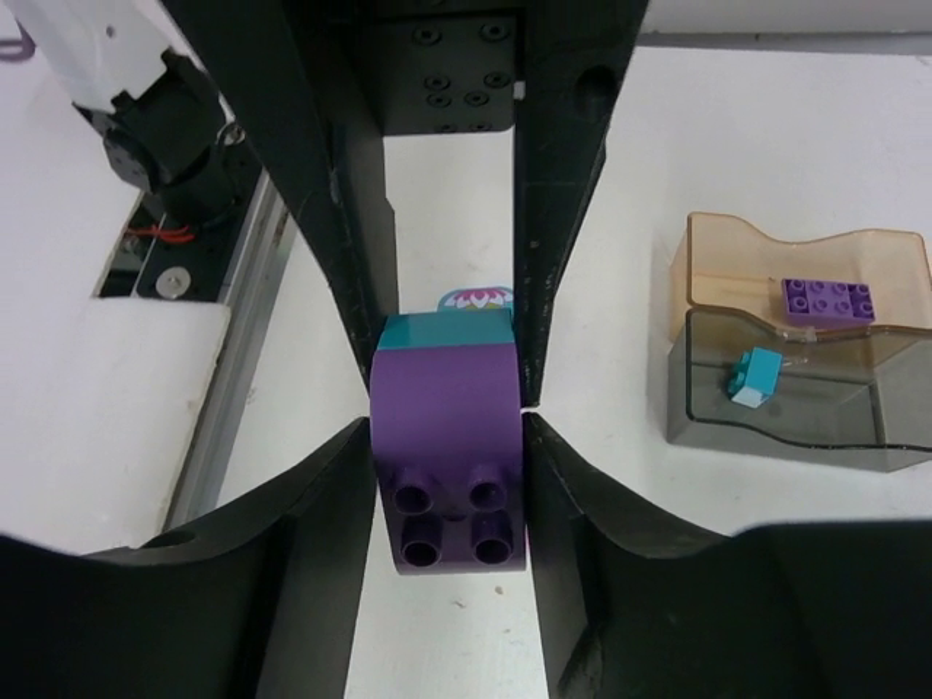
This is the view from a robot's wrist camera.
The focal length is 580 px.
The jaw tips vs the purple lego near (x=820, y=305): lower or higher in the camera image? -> lower
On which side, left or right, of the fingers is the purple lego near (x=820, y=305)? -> right
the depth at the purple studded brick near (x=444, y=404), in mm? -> about 120 mm
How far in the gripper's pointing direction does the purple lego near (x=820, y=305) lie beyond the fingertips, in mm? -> about 216 mm
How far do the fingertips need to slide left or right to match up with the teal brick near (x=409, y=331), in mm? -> 9 mm left
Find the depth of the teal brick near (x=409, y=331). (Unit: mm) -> about 136 mm
